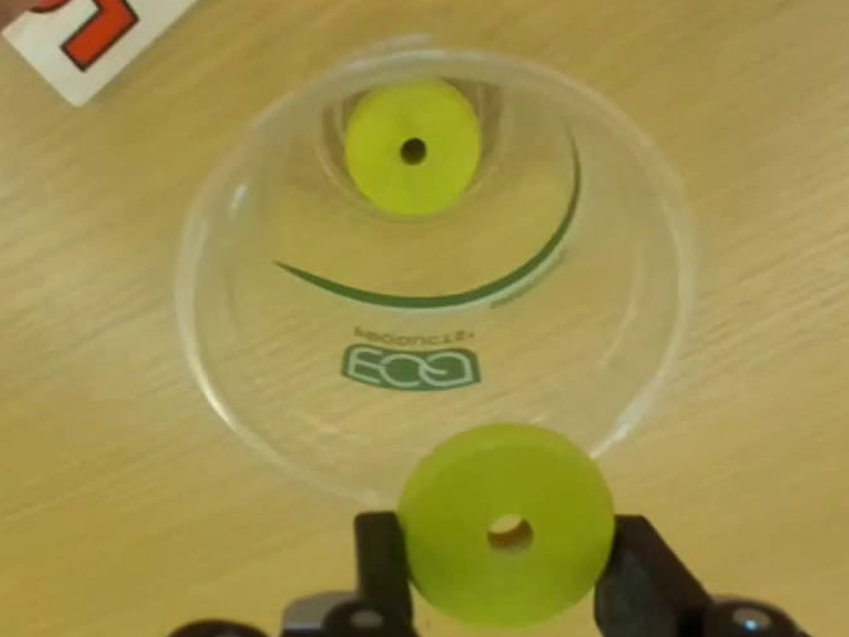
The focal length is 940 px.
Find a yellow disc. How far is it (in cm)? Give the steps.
Location: (413, 139)
Edges: (345, 159), (480, 140)
Apparent size = sqrt((480 - 345)**2 + (159 - 140)**2) = 136 px
Actual size ~ 3.7 cm
Depth = focal length * actual size / apparent size = 940 * 3.7 / 136 = 25.6 cm
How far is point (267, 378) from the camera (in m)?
0.31
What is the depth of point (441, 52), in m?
0.24
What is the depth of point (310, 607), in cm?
14.0
